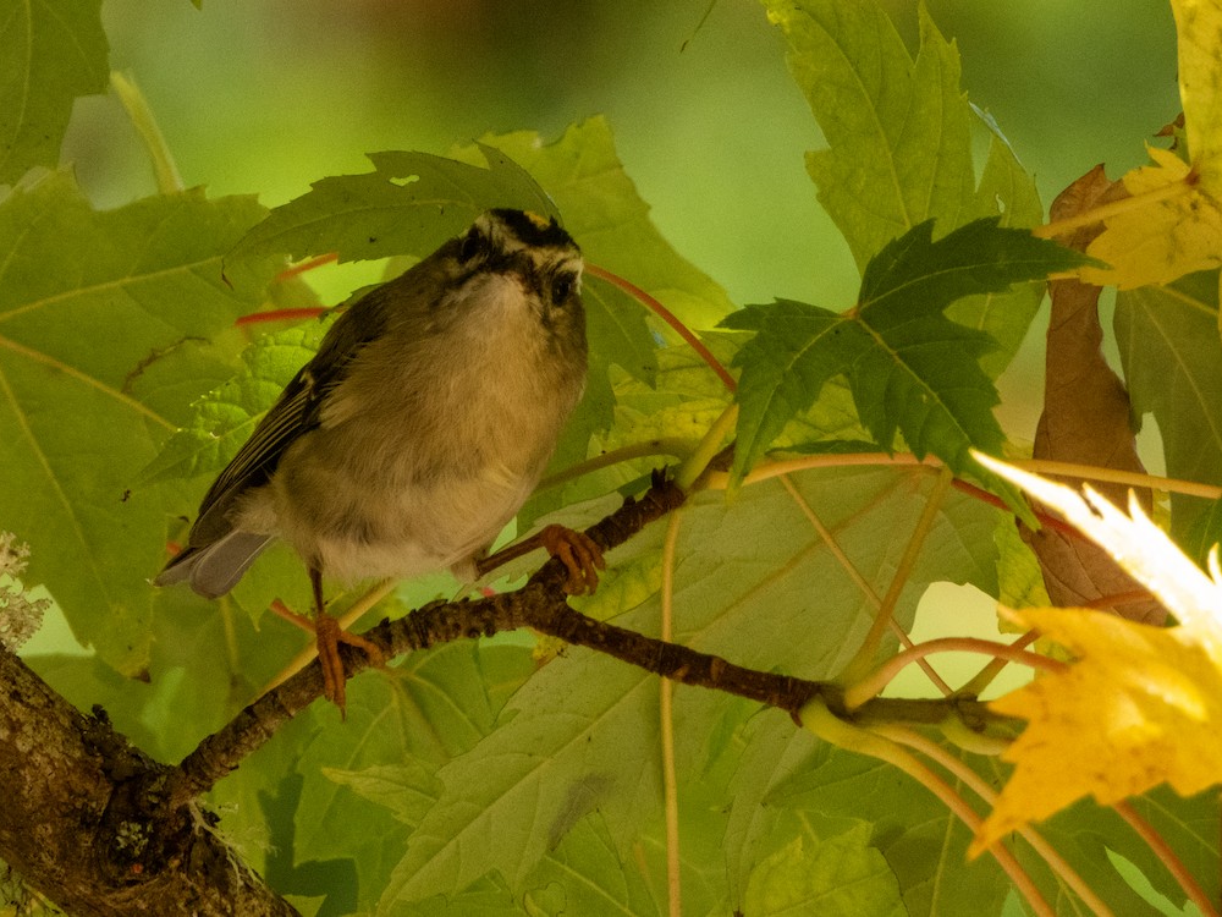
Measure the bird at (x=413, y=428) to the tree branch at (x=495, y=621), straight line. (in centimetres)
6.1cm
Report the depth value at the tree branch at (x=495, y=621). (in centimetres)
33.1cm
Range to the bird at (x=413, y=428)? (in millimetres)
380mm
